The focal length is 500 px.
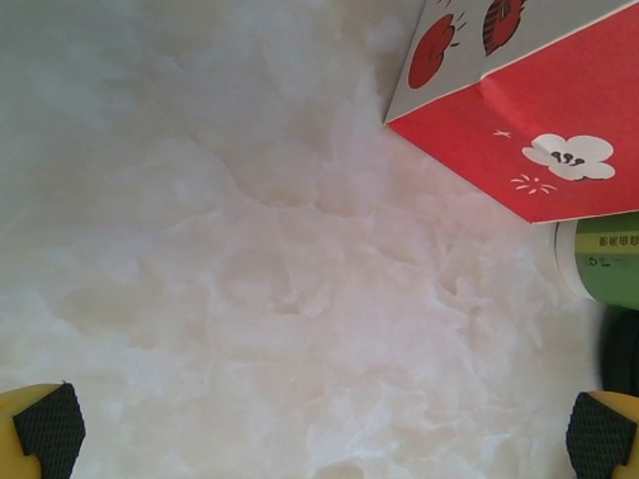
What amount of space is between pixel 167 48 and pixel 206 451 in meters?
0.146

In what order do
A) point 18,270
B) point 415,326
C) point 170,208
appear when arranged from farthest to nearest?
point 415,326 → point 170,208 → point 18,270

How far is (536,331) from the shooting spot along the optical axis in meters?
0.272

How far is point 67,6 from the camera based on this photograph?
0.165 metres

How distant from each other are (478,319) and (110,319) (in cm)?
17.2

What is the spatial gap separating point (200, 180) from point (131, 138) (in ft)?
0.091

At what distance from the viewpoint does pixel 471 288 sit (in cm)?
24.9

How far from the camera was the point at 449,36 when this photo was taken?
21.1cm

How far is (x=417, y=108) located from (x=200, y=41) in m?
0.091

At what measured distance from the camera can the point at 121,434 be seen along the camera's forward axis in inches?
6.45

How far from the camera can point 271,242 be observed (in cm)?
19.6

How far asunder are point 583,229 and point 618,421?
21.0 centimetres

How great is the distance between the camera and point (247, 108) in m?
0.195

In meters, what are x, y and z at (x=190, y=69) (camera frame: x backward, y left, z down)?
(-0.185, 0.048, -0.064)

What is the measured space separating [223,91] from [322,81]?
4.6 cm

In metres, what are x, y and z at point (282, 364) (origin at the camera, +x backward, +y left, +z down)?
(-0.194, 0.014, 0.048)

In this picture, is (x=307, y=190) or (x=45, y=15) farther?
(x=307, y=190)

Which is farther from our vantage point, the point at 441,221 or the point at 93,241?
the point at 441,221

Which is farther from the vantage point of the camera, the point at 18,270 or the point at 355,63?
the point at 355,63

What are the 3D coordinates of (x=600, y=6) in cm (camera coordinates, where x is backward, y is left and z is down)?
(-13.8, -7.9, -6.6)

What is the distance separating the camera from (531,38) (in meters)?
0.159

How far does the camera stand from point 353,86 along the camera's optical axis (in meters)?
0.222

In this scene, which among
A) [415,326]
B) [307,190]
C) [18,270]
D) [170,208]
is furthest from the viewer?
[415,326]
